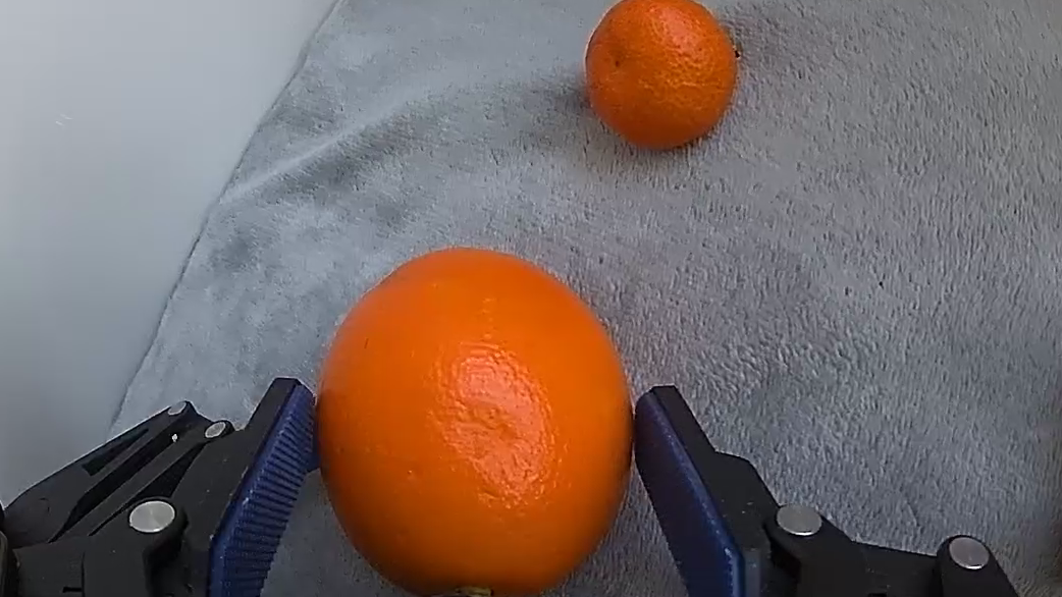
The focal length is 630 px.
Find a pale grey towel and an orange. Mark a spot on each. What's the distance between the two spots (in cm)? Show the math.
Pale grey towel: pixel (993, 153), depth ≈ 9.8 cm
Orange: pixel (472, 401), depth ≈ 9.8 cm
Difference in the image plane ≈ 12.0 cm
Depth difference = 9.8 - 9.8 = 0.0 cm
Straight-line distance = sqrt(difference in the image plane^2 + depth difference^2) = sqrt(12.0^2 + 0.0^2) = 12.0 cm
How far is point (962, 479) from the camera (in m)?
0.085
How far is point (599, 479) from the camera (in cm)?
10.1
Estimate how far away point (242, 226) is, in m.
0.230
